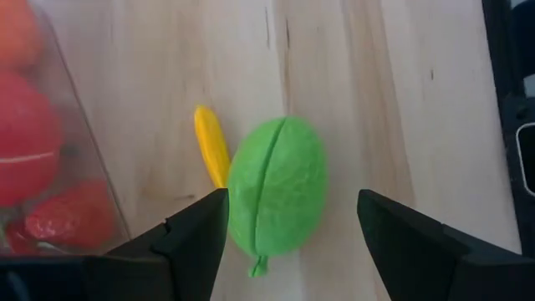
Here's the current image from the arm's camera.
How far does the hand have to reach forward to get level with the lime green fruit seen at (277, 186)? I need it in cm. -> Roughly 0.8 centimeters.
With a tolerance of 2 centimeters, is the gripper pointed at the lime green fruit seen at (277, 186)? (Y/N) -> Y.
